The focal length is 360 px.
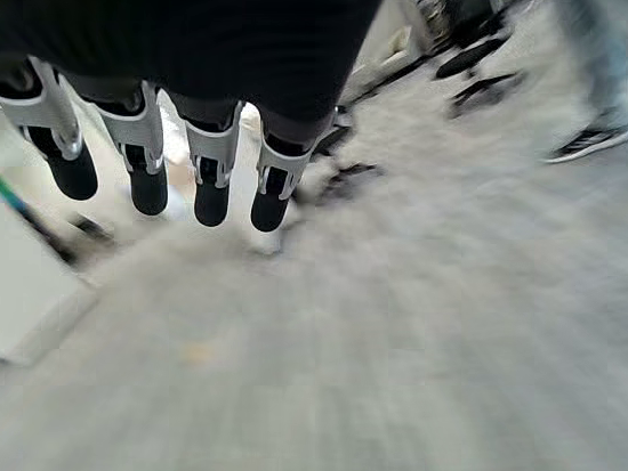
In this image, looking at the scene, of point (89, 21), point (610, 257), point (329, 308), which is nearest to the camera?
point (89, 21)

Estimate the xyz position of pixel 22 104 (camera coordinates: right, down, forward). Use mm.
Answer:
(-79, -36, 95)

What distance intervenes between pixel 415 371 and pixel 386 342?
0.153 m

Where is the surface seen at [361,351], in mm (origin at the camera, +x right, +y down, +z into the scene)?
(153, 380, 1177)

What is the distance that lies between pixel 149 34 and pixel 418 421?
1.019 meters

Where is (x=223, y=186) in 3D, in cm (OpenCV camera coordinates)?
(-4.3, -2.3, 16.8)

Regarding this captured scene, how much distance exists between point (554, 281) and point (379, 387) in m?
0.546

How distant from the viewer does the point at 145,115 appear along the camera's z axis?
13.2 centimetres

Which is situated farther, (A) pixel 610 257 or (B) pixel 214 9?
(A) pixel 610 257

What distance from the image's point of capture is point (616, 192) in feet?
3.541

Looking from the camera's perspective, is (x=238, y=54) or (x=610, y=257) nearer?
(x=238, y=54)

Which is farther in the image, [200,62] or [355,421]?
[355,421]

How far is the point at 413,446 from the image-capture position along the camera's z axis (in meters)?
0.861

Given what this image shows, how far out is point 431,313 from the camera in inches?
44.90

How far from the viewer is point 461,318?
3.461 ft

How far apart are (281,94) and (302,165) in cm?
6.4

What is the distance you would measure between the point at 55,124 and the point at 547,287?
1.117 meters

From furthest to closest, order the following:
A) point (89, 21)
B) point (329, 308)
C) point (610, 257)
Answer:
point (329, 308) > point (610, 257) > point (89, 21)

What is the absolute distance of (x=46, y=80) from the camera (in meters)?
0.098

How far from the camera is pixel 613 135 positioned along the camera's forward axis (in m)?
1.278

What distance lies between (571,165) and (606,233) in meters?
0.381

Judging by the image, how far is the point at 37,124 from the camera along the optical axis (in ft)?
0.364

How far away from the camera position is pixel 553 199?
1.207 metres
